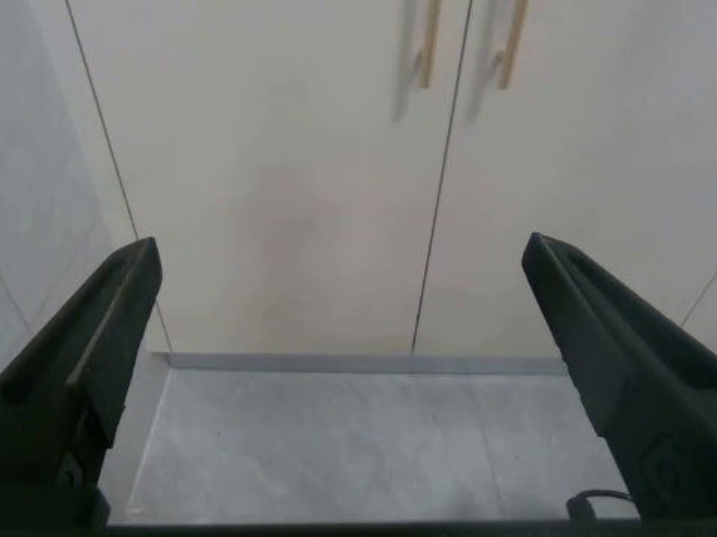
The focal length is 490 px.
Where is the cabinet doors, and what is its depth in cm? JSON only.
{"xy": [281, 164], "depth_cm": 59.3}
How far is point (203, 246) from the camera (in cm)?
67.6
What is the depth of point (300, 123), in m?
0.559
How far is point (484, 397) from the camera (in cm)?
87.7
